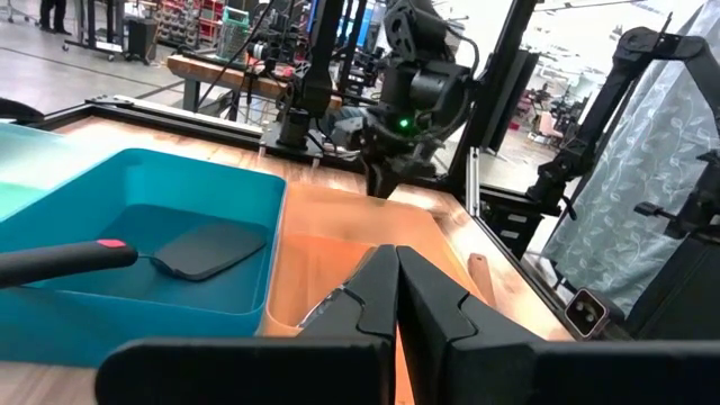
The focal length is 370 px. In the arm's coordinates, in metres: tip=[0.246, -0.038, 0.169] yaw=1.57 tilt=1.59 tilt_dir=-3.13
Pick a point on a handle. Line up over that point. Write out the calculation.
Handle: at (34, 264)
Where the gripper would land: below the image
Gap right in the image ≈ -0.182 m
Gap up in the image ≈ 0.088 m
Image right, in the arm's axes = (cos(yaw), sin(yaw)) = (cos(1.57), sin(1.57)) = (0.001, 1.000)
Image up, in the arm's axes = (-sin(yaw), cos(yaw)) = (-1.000, 0.001)
Move = gap right * image right + gap up * image up = -0.182 * (0.001, 1.000) + 0.088 * (-1.000, 0.001) = (-0.088, -0.182) m
Goal = tip + move = (0.246, -0.038) + (-0.088, -0.182) = (0.158, -0.220) m
Length of the move = sqrt((-0.088)^2 + (-0.182)^2) = 0.202 m
Lined up to begin with (within 0.02 m)? 0.202 >= 0.02, so no
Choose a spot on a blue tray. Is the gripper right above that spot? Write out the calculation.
Blue tray: at (149, 195)
Where the gripper would land: below the image
Gap right in the image ≈ -0.246 m
Gap up in the image ≈ 0.331 m
Image right, in the arm's axes = (cos(yaw), sin(yaw)) = (cos(1.57), sin(1.57)) = (0.001, 1.000)
Image up, in the arm's axes = (-sin(yaw), cos(yaw)) = (-1.000, 0.001)
Move = gap right * image right + gap up * image up = -0.246 * (0.001, 1.000) + 0.331 * (-1.000, 0.001) = (-0.331, -0.246) m
Goal = tip + move = (0.246, -0.038) + (-0.331, -0.246) = (-0.085, -0.284) m
Length of the move = sqrt((-0.331)^2 + (-0.246)^2) = 0.412 m
Lined up (within 0.02 m)? 0.412 >= 0.02, so no
